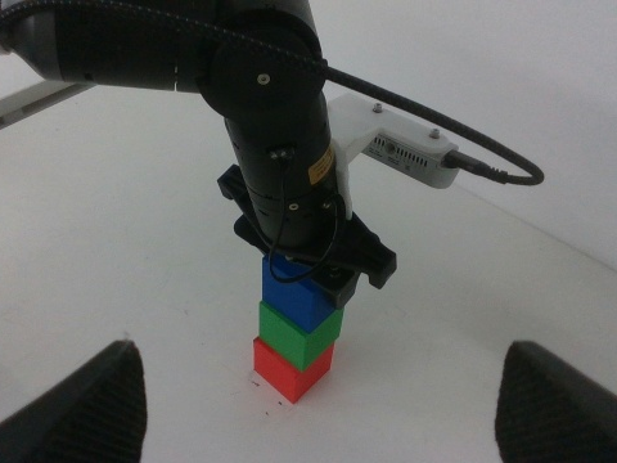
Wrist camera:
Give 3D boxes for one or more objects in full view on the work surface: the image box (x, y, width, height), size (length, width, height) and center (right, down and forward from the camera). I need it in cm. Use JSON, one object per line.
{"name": "red cube", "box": [253, 338, 81, 66], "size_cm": [6.7, 3.3, 4.9], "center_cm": [-1.6, 12.4, 50.6]}

